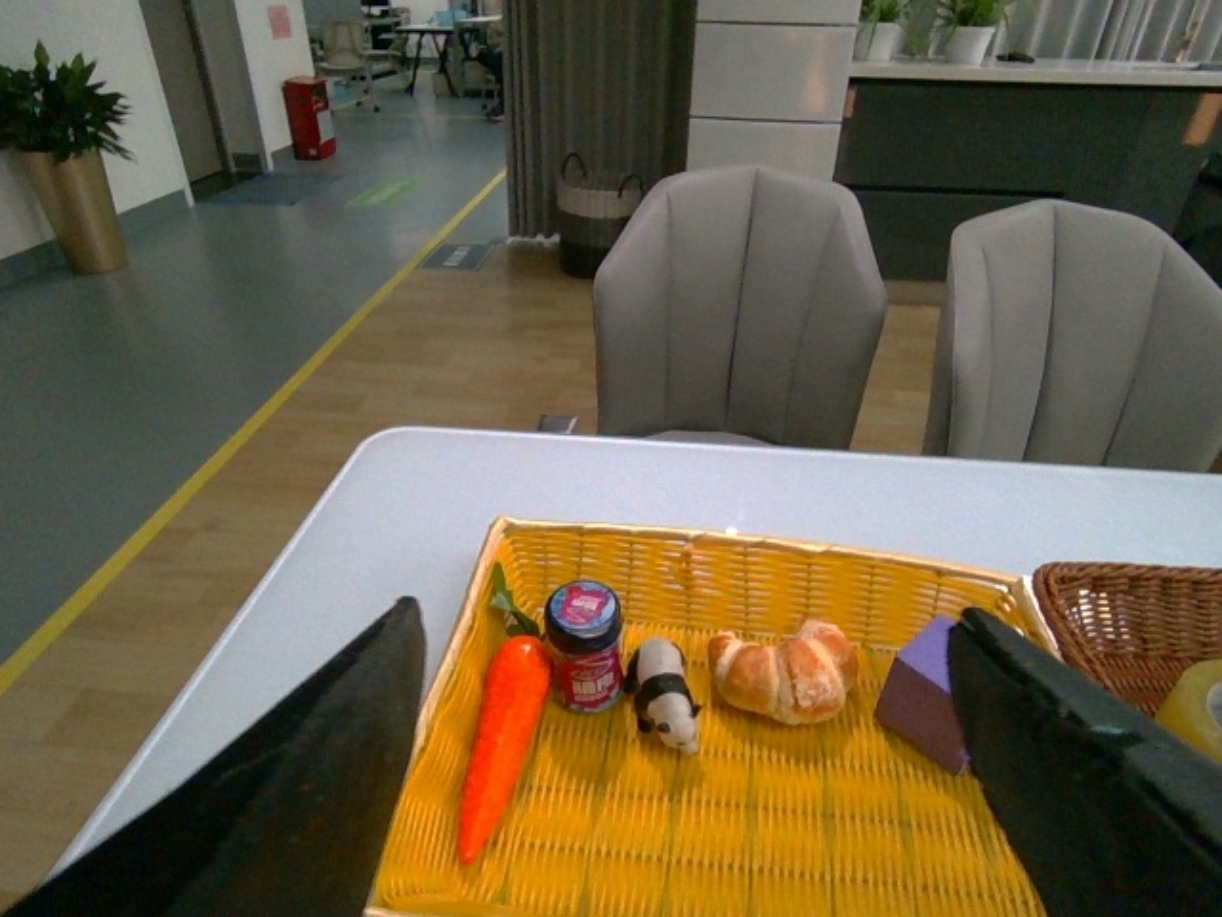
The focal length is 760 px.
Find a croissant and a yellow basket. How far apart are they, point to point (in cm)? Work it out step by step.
Croissant: at (799, 679), depth ≈ 46.2 cm
Yellow basket: at (787, 820), depth ≈ 43.3 cm
Offset across the image ≈ 7.4 cm
Depth offset = 46.2 − 43.3 = 2.9 cm
Total distance = √(offset across the image² + depth offset²) = √(7.4² + 2.9²) = 7.9 cm
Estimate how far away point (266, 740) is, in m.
0.072
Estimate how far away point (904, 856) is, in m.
0.412
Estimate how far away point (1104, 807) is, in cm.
7.2
